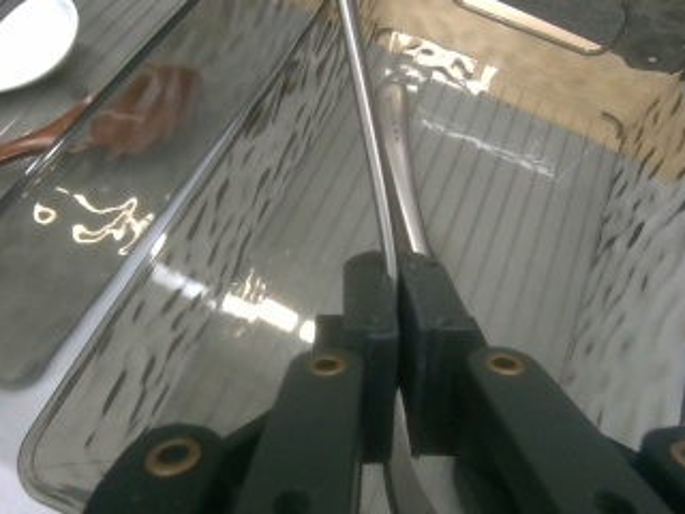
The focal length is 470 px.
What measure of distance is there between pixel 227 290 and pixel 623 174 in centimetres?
20.0

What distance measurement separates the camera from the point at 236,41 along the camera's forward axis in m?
0.202

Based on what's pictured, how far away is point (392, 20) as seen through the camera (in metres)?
0.257

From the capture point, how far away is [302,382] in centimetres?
6.8

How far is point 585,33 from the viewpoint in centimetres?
22.2

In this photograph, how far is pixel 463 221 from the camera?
0.739ft

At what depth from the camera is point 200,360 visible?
190mm

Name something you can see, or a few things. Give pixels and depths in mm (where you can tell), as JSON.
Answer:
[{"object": "thin metal utensil", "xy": [373, 138]}, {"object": "bin", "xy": [645, 215], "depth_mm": 191}]

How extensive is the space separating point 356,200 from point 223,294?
7.7cm

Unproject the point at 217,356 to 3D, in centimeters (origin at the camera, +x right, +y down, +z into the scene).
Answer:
(-5.2, 4.1, 19.2)

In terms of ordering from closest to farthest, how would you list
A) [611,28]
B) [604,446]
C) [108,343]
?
1. [604,446]
2. [108,343]
3. [611,28]

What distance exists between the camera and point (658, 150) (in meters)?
0.204

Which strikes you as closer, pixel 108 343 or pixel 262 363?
pixel 108 343

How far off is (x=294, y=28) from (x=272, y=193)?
0.332 ft

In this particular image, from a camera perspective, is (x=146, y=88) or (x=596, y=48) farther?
(x=596, y=48)

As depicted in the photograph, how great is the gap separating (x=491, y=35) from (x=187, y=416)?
0.778 ft

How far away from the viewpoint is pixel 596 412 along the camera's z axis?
0.543 feet

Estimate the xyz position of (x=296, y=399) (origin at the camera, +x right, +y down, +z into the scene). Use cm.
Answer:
(-0.6, 2.0, 6.4)
